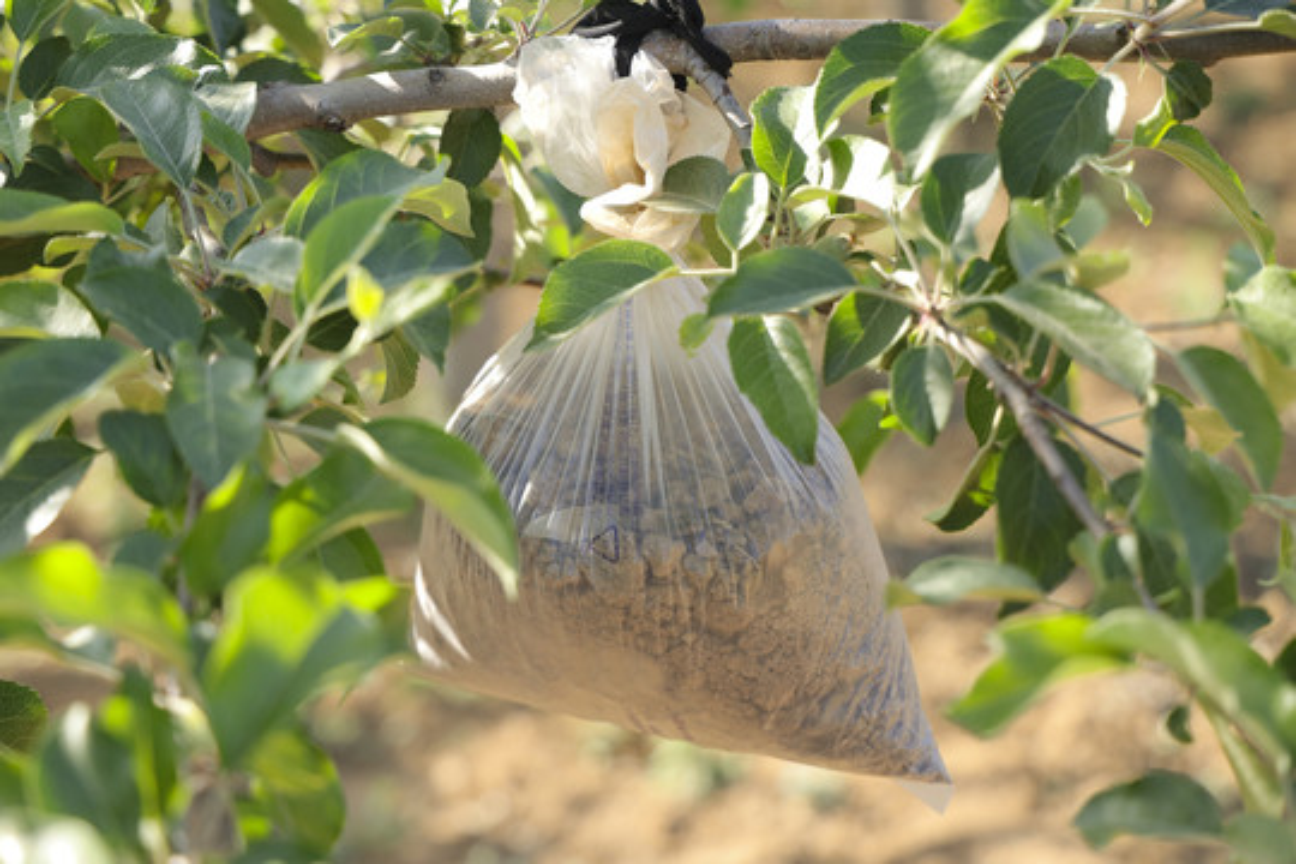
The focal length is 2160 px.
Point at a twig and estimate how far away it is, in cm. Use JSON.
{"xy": [1028, 426], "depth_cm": 81.4}
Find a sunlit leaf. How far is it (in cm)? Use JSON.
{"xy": [445, 483], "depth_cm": 73.3}
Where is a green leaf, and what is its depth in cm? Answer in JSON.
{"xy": [282, 654], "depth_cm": 67.5}
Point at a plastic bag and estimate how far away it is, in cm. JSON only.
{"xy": [668, 500], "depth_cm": 107.0}
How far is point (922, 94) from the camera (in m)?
0.834
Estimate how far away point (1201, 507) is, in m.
0.749
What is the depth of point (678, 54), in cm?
104.1
